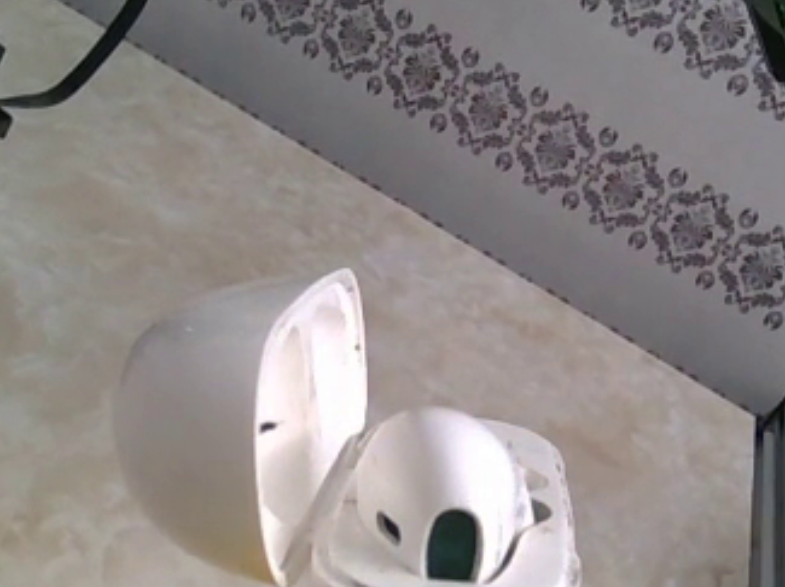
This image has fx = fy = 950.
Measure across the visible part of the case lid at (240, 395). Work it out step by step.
True size: about 2.6 cm
Endpoints: (240, 286), (240, 573)
Apparent size = 573 - 286 = 287 px
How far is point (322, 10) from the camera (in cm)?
73.9
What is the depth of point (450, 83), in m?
0.729
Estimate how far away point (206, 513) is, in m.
0.081
